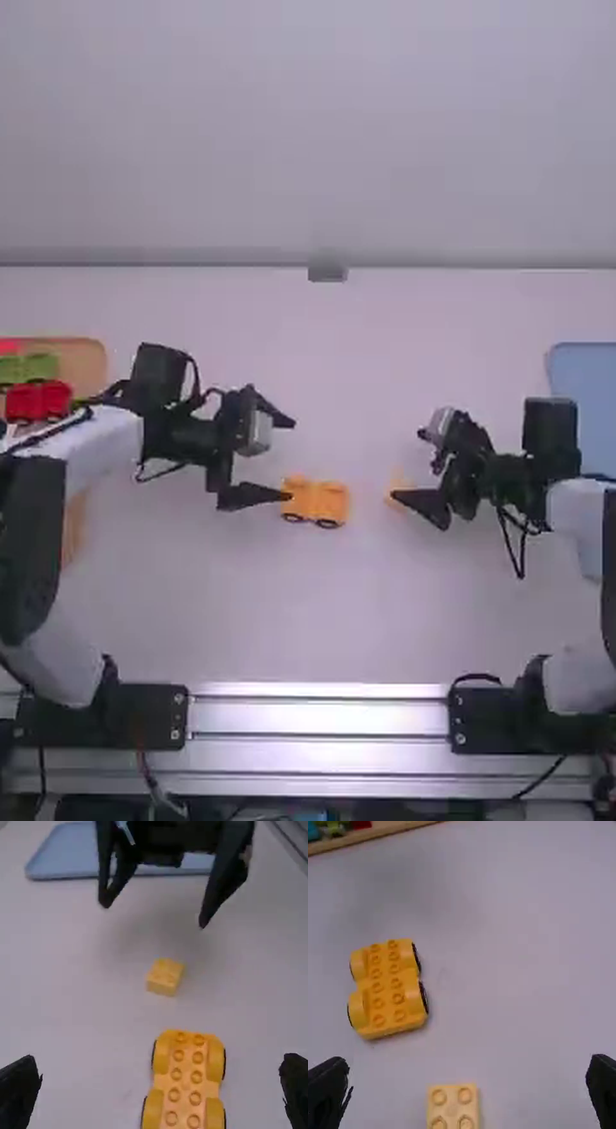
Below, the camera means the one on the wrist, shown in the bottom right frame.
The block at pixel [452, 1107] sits 7 cm from the gripper's fingertips.
